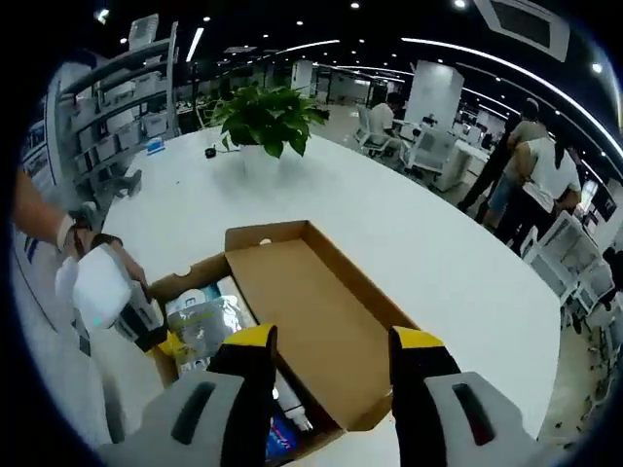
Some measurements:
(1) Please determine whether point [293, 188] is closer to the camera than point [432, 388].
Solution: no
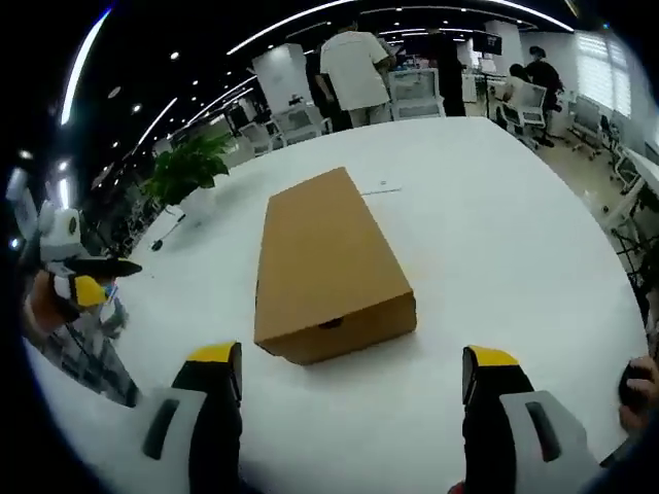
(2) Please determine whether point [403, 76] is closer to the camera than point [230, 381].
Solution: no
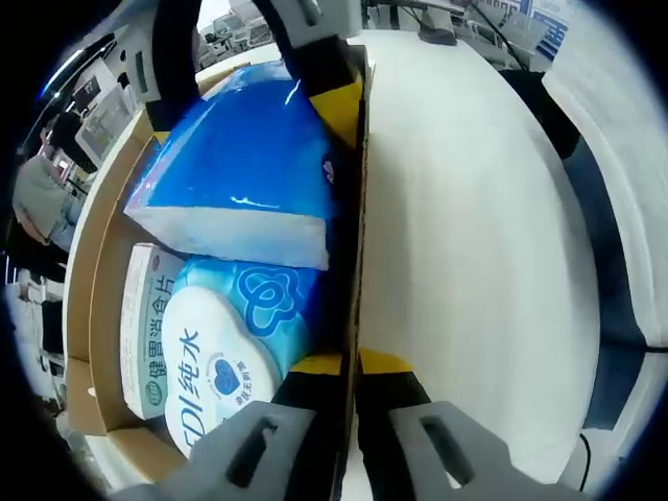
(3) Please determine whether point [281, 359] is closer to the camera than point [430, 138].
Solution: yes
